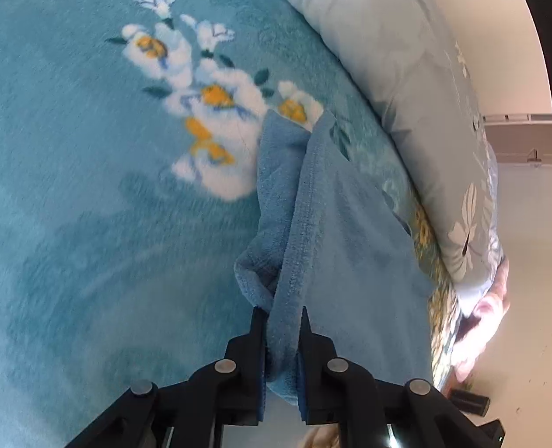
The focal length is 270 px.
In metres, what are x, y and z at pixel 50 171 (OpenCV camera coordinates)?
(-0.119, -0.030, 0.102)

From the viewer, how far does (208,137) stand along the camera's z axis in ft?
0.55

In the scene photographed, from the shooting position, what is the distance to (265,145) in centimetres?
18.6

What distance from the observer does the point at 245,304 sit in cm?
17.7

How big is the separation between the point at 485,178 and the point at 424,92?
1.519 ft

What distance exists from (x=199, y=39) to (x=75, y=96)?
0.10 m

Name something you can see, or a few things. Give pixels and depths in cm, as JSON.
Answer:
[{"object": "teal floral blanket", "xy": [59, 164], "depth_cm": 10.5}, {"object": "light blue towelling garment", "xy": [348, 250], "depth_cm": 21.6}]

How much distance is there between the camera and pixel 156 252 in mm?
142

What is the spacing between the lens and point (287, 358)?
93 mm

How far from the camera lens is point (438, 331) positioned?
51.7 cm

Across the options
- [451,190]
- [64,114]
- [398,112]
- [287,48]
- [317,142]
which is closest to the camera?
[64,114]

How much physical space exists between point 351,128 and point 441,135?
0.19 metres

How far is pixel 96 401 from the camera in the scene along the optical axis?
0.10 metres

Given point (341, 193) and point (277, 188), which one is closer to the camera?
point (277, 188)

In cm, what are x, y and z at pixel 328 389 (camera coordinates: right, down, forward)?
(1.6, 4.8, 6.7)

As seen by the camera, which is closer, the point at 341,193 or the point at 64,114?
the point at 64,114

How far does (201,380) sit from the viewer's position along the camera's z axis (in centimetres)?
6.5

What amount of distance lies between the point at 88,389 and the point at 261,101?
0.762 feet
